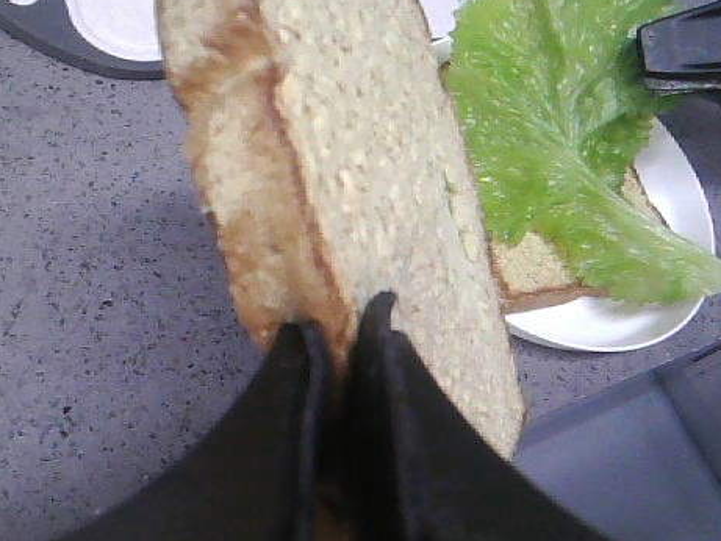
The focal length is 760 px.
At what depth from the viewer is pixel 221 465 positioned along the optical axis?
8.1cm

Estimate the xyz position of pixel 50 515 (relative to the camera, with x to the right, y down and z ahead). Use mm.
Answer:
(-100, 78, 255)

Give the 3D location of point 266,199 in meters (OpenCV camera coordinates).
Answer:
(-0.014, -0.011, 0.117)

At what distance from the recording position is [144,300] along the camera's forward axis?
0.979 ft

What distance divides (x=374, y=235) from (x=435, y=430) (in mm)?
54

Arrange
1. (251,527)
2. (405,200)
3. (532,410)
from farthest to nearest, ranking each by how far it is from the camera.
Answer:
1. (532,410)
2. (405,200)
3. (251,527)

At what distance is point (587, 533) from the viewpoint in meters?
0.071

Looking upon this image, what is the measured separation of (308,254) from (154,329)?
192 mm

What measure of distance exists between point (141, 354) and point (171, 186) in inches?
3.00

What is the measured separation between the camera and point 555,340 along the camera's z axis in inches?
13.30

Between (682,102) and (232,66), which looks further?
(682,102)

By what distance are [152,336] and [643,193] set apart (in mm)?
255

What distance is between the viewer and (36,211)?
299 mm

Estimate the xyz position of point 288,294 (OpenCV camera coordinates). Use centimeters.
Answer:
(-1.1, 0.4, 11.9)

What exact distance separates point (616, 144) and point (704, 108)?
5.67 inches

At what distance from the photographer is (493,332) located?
0.205 m

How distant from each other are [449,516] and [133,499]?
29mm

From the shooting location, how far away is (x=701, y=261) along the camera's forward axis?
33.8cm

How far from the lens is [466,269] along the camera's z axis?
192 mm

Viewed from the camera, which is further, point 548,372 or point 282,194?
point 548,372

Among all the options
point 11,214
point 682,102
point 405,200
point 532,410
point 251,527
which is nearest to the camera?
point 251,527

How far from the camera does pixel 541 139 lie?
1.173ft
